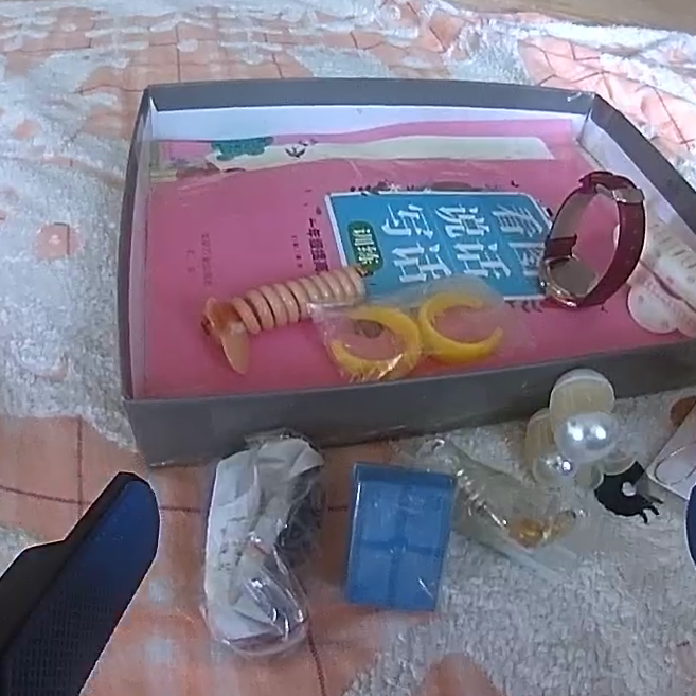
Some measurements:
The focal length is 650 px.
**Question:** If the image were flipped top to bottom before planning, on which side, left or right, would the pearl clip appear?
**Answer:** Right

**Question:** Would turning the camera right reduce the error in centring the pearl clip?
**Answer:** Yes

